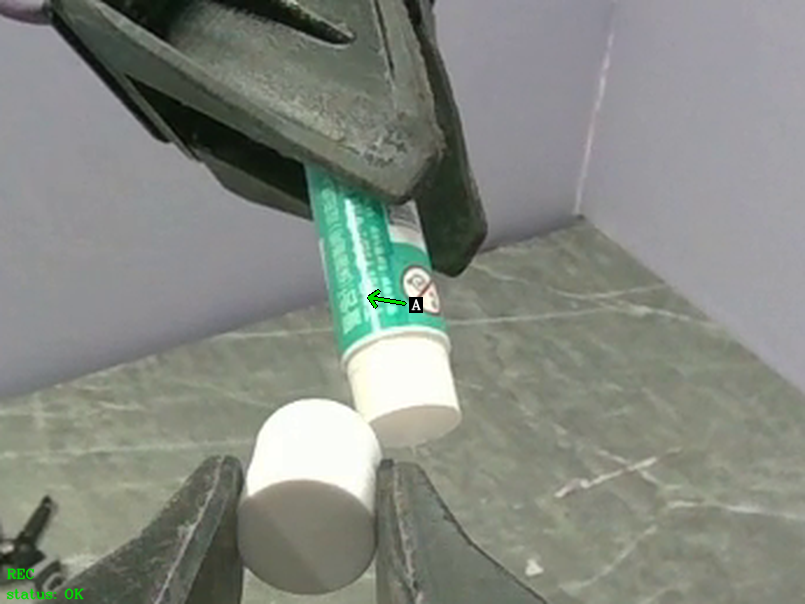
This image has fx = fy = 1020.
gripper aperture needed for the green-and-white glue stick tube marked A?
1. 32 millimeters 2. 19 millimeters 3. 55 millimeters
2
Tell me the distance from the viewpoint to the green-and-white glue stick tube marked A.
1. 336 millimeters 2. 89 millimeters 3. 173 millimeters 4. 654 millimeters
3
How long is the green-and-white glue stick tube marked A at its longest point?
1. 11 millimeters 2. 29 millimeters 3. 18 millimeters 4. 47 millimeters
4
